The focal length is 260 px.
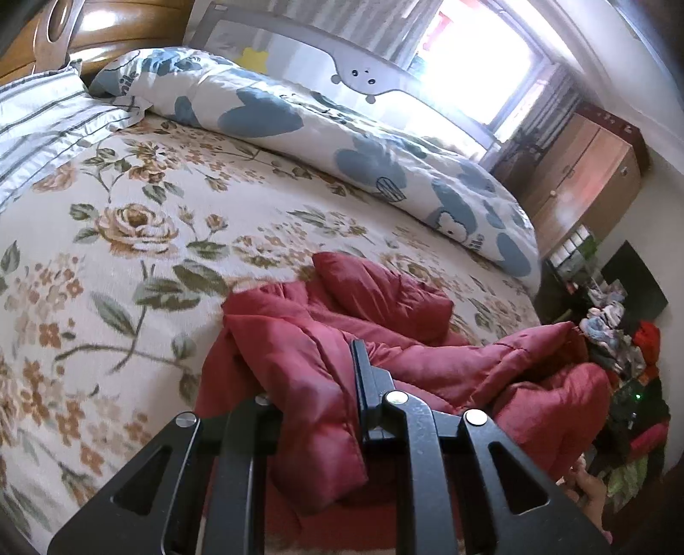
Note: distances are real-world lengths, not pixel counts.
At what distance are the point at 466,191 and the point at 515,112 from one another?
179.7 centimetres

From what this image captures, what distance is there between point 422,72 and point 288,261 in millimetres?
2110

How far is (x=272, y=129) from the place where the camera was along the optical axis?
610 mm

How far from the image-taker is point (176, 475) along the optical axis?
4.3 centimetres

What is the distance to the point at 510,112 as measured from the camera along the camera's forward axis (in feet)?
5.224

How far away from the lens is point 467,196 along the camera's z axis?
845 mm

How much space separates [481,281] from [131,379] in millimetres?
901

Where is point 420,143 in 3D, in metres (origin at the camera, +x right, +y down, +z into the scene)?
(0.358, -0.536, 0.898)

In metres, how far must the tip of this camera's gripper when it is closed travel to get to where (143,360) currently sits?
0.230

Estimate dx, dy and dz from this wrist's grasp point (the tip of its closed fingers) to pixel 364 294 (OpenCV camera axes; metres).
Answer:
(0.050, -0.013, 0.245)

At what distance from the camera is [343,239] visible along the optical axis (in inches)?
21.48

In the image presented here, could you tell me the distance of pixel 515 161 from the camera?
1670 mm

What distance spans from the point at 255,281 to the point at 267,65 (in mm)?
1309

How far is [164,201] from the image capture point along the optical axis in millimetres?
378

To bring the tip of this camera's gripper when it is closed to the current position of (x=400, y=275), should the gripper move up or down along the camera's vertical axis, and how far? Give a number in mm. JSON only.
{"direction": "up", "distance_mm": 42}

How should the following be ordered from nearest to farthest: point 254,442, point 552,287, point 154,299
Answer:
point 254,442 → point 154,299 → point 552,287

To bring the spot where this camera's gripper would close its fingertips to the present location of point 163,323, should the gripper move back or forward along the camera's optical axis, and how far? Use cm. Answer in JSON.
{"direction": "forward", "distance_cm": 13.5}

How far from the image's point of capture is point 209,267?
347 mm

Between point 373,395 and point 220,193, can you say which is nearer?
point 373,395

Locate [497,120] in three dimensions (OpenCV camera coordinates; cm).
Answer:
(153.0, -144.2, 170.0)

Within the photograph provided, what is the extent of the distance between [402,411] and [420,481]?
0.095ft

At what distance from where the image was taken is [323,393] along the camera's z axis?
0.082 m

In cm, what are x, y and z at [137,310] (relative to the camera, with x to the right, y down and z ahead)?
(-23.0, 3.7, 25.5)

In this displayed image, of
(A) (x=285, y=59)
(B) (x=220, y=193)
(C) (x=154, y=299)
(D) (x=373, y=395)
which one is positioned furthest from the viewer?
(A) (x=285, y=59)

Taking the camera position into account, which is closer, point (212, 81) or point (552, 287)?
point (212, 81)

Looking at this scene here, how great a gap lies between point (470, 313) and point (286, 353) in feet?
2.063

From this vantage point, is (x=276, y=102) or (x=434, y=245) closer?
(x=276, y=102)
